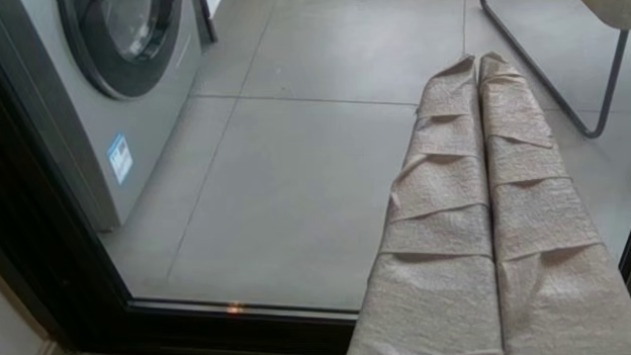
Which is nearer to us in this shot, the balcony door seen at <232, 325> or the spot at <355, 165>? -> balcony door seen at <232, 325>
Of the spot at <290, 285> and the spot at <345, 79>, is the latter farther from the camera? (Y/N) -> Y
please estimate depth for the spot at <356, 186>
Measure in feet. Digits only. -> 4.5
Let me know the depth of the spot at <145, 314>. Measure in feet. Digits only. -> 3.9
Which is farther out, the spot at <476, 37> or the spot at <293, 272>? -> spot at <476, 37>
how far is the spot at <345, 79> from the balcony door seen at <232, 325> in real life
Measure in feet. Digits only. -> 2.1
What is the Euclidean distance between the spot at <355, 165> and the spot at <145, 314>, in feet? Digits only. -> 1.6
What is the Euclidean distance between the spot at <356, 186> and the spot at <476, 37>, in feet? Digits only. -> 1.7
